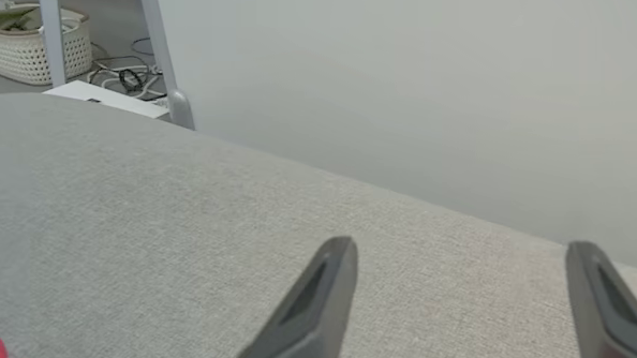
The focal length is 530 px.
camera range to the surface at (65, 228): 446 mm
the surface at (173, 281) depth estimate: 387 mm
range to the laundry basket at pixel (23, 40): 1594 mm
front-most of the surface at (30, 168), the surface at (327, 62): The surface at (30, 168)
